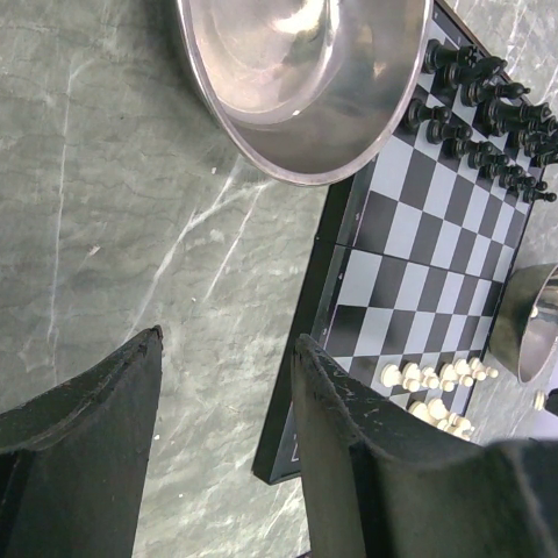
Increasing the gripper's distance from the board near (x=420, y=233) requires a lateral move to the left.
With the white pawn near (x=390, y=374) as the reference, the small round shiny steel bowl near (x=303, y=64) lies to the left in the picture.
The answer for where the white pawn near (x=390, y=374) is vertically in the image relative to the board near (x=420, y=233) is down.
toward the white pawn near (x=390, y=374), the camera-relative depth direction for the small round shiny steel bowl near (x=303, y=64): farther
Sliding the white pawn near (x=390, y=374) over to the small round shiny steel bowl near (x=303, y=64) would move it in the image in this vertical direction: up.
